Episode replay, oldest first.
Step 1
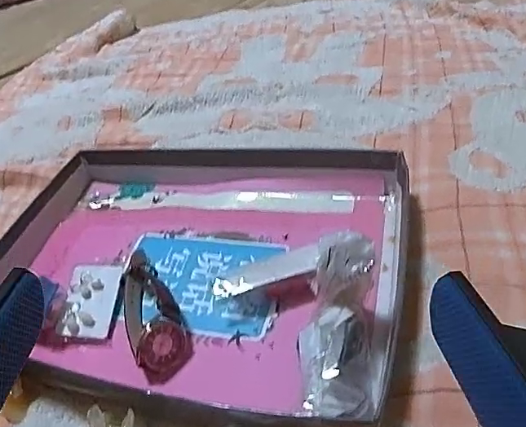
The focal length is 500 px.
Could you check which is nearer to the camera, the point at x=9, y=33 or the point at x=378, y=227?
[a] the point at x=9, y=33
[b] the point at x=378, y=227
[b] the point at x=378, y=227
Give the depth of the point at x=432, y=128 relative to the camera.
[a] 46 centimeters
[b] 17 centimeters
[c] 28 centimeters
[a] 46 centimeters
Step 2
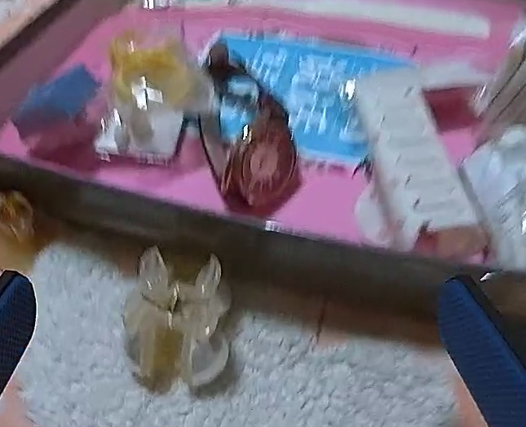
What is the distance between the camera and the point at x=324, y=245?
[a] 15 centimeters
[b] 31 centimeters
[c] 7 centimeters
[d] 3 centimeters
[a] 15 centimeters
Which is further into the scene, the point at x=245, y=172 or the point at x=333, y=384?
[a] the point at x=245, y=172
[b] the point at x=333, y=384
[a] the point at x=245, y=172
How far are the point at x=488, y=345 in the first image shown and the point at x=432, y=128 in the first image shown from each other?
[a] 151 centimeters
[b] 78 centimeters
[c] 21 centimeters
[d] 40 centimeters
[d] 40 centimeters
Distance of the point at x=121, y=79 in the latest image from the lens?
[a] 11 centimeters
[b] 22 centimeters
[b] 22 centimeters
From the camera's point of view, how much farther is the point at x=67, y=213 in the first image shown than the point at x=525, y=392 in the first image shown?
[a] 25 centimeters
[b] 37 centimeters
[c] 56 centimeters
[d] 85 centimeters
[b] 37 centimeters
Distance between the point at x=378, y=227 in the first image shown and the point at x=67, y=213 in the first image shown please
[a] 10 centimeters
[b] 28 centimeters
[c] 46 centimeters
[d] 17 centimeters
[b] 28 centimeters
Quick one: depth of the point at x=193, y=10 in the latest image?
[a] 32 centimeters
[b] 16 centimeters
[a] 32 centimeters
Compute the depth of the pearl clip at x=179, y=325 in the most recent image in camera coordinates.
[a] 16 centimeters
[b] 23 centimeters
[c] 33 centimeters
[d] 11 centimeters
[a] 16 centimeters
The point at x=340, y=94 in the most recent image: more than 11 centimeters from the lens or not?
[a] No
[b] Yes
[b] Yes
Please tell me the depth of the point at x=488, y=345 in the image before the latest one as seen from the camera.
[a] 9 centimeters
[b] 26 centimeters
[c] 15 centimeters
[a] 9 centimeters
